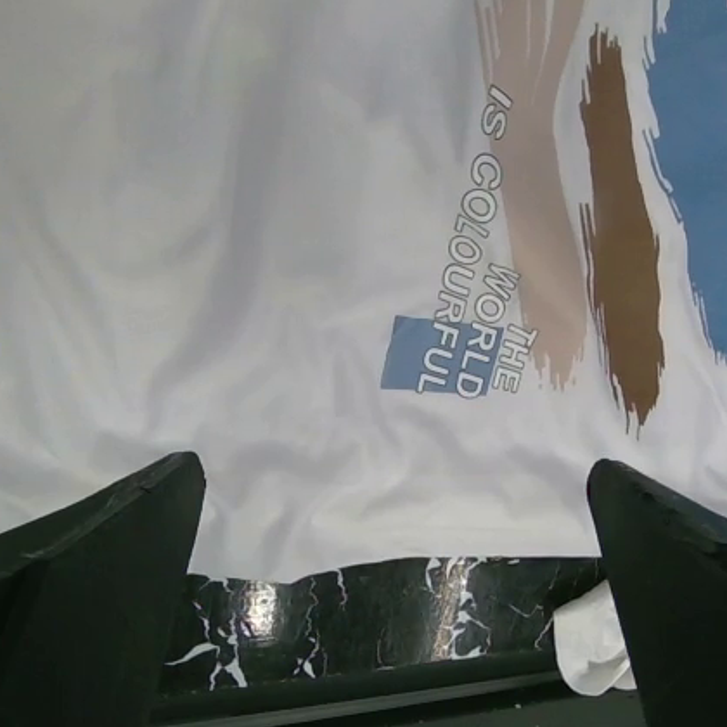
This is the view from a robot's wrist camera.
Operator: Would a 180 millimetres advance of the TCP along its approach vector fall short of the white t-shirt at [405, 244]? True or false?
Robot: false
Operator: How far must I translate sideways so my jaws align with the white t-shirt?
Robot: 1 millimetre right
